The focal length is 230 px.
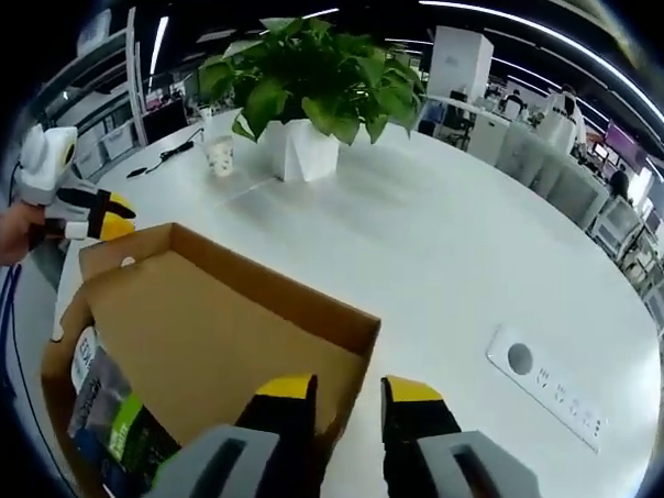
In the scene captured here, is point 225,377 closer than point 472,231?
Yes

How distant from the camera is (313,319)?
0.198 metres

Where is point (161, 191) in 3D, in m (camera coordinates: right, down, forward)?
(-0.424, -0.151, 0.448)

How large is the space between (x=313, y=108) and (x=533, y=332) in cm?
40.6

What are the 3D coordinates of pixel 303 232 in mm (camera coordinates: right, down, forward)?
(-39, -23, 322)

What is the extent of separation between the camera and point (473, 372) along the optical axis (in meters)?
0.178

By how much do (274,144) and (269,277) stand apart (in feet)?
0.891

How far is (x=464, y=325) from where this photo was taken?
0.217 metres

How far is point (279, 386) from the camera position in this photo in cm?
8.4

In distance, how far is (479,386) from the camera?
166mm

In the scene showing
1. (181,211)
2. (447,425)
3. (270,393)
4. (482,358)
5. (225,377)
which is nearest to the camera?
(447,425)

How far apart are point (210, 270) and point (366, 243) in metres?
0.201

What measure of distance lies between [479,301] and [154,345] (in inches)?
13.43

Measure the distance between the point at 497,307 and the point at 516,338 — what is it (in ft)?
0.159

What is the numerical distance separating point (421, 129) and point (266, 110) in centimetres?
390.9

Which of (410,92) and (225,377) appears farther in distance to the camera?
(410,92)

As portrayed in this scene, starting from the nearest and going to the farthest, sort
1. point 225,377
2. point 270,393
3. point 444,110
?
point 270,393 < point 225,377 < point 444,110

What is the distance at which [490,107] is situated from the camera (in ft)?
9.114

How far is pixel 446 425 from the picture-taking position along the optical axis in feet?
0.181

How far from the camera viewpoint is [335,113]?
10.88 inches

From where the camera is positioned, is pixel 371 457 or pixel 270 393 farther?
pixel 371 457

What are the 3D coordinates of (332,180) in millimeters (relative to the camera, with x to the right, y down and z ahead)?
(0, -130, 430)

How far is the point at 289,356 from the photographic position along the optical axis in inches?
6.66
